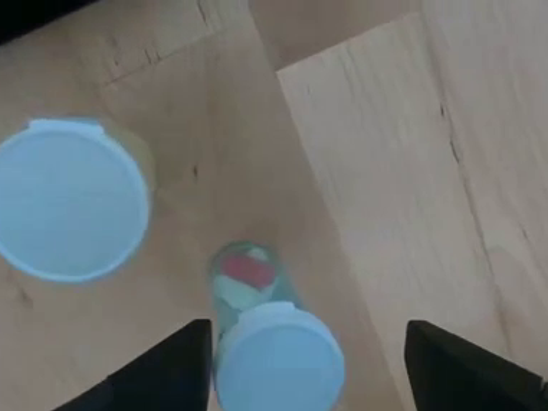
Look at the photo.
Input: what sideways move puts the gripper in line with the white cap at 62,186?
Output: left 4.3 cm
